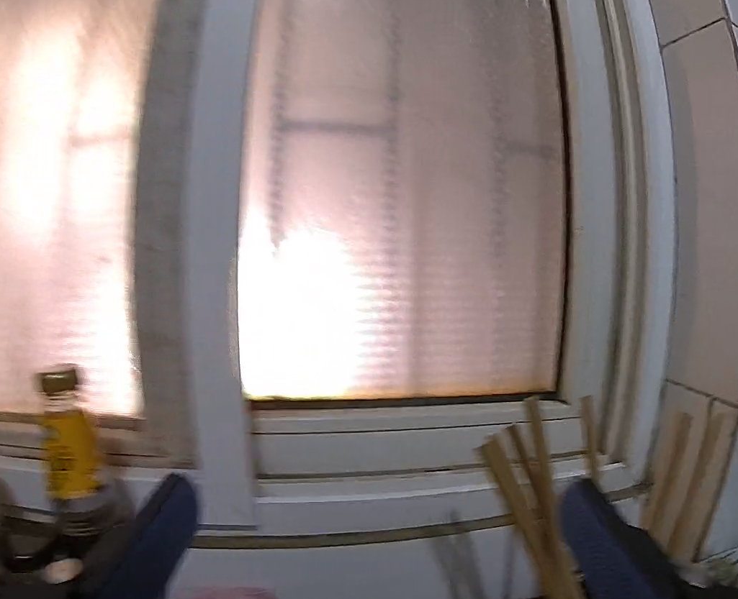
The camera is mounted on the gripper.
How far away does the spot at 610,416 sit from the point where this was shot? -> It's about 386 millimetres away.
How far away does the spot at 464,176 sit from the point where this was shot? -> It's about 392 millimetres away.
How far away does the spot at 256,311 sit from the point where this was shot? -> It's about 376 millimetres away.
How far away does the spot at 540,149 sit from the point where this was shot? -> It's about 401 millimetres away.
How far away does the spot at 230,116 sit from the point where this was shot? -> It's about 266 millimetres away.
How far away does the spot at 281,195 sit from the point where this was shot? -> It's about 370 millimetres away.
